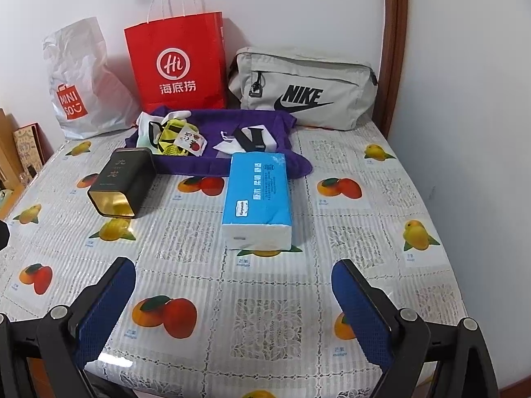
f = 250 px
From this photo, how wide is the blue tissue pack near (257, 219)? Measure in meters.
The blue tissue pack near (257, 219): about 0.086 meters.
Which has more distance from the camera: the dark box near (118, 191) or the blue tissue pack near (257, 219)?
The dark box, it's more distant.
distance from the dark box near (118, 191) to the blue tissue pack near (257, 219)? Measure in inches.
~8.3 inches
